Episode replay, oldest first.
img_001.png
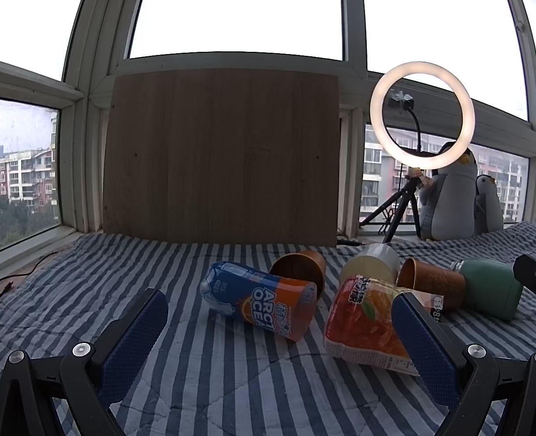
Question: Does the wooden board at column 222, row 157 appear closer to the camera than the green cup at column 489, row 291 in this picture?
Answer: No

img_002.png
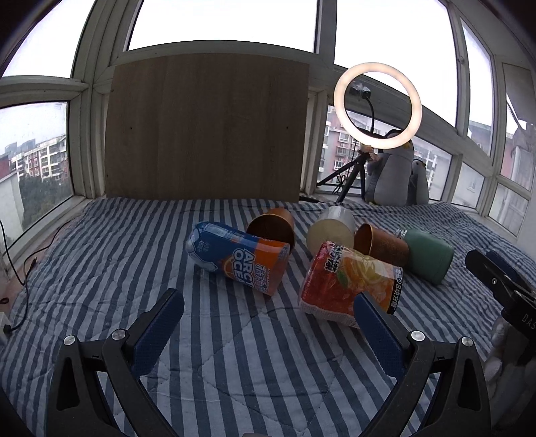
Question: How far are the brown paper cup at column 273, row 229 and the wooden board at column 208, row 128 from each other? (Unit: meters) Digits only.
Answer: 0.332

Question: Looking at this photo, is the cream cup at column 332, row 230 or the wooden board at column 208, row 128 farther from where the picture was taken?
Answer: wooden board

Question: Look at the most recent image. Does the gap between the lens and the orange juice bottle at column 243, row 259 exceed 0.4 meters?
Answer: No

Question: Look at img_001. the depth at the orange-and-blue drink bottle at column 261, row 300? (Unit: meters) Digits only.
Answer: 0.268

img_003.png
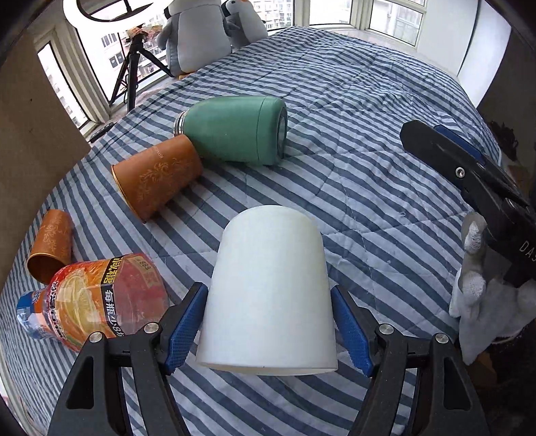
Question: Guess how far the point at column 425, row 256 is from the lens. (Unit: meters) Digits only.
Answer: 0.171

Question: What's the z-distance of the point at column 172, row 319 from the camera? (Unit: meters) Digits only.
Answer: 0.078

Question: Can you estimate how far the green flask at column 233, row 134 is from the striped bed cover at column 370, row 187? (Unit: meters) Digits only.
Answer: 0.156

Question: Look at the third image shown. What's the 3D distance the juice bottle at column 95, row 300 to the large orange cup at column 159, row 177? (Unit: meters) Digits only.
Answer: 0.125

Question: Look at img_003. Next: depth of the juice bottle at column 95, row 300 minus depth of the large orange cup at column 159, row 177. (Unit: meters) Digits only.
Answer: -0.087

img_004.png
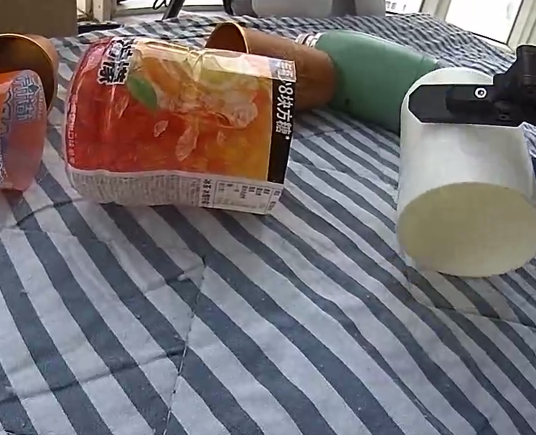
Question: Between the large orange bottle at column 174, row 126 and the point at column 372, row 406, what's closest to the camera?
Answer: point at column 372, row 406

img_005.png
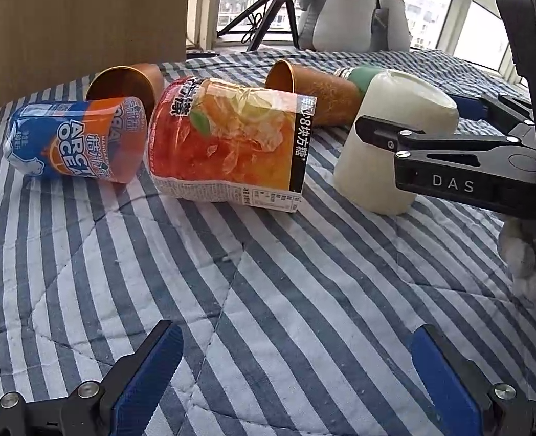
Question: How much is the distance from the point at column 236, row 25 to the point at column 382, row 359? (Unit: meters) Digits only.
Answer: 0.669

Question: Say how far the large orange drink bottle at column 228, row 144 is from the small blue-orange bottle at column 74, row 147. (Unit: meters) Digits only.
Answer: 0.120

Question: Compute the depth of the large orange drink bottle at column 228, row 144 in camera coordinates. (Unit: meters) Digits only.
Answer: 0.172

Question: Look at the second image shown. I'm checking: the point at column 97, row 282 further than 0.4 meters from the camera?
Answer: No

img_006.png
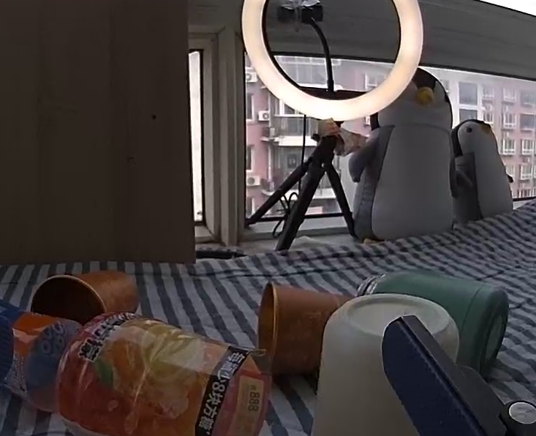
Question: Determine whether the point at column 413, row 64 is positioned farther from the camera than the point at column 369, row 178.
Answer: No

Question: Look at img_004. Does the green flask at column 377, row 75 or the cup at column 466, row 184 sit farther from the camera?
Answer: green flask

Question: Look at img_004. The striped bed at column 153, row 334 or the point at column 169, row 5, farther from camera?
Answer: point at column 169, row 5

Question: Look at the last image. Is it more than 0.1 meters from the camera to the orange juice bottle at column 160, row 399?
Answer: Yes

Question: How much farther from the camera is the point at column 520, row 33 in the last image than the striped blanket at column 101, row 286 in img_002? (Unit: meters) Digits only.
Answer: 0.611

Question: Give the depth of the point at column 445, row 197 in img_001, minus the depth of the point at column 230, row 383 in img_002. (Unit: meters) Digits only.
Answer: 0.487

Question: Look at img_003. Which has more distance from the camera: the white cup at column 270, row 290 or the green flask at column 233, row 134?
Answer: green flask

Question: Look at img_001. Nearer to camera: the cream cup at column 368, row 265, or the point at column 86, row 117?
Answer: cream cup at column 368, row 265

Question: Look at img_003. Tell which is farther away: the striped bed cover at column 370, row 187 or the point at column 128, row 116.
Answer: point at column 128, row 116

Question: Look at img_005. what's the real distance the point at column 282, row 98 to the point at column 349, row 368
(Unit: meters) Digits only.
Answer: 0.156

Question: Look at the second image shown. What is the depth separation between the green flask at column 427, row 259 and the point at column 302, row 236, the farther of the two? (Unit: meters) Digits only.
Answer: 0.111

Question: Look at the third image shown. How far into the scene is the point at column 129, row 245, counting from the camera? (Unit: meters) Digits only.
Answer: 0.194

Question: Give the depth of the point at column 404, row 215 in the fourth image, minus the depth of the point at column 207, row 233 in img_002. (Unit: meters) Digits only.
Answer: -0.056

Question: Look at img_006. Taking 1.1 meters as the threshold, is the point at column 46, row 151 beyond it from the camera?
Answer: No

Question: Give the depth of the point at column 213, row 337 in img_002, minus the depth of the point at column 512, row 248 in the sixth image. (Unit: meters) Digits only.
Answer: -0.440

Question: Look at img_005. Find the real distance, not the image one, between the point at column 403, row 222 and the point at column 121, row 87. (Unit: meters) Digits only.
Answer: 0.271

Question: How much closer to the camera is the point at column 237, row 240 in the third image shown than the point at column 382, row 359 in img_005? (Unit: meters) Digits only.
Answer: 0.034

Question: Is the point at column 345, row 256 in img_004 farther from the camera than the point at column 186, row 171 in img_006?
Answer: No

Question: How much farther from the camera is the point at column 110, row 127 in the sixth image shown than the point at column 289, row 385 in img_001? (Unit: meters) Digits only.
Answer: 0.361

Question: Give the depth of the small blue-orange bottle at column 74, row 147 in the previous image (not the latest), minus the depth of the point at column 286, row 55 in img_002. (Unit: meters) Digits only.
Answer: -0.234

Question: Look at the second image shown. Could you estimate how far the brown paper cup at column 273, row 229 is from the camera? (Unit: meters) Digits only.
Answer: 0.295

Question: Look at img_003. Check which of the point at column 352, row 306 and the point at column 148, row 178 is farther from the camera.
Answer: point at column 148, row 178

